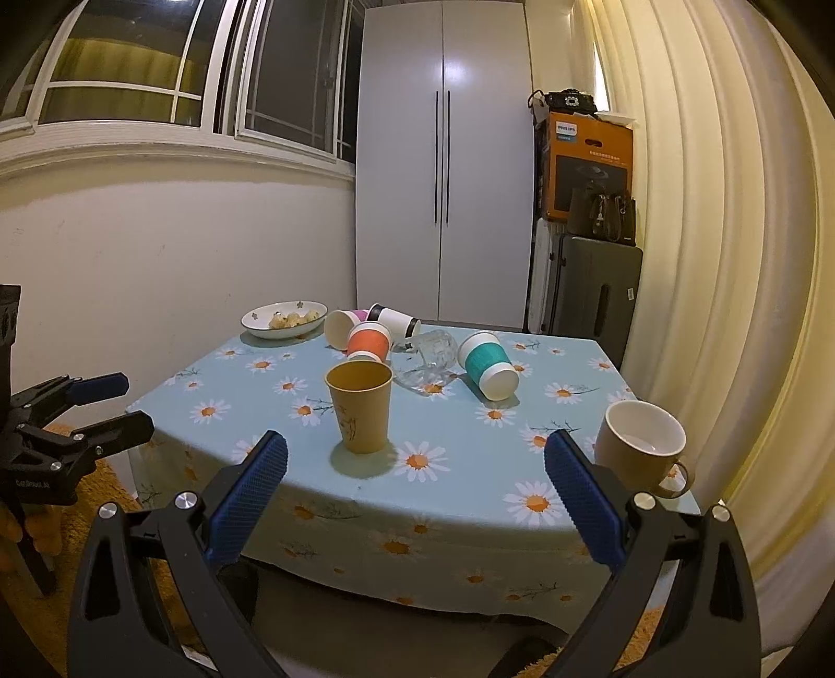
Which way in the image would the tan mug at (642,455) need to slide to cover the pink cup at (340,323), left or right?
left

Pulled directly away from the camera, would the tan mug lead the way ahead of the pink cup at (340,323)?
no

If the pink cup at (340,323) were in the middle of the frame, which direction, right or left, would the camera turn to put the tan mug there instead?
right

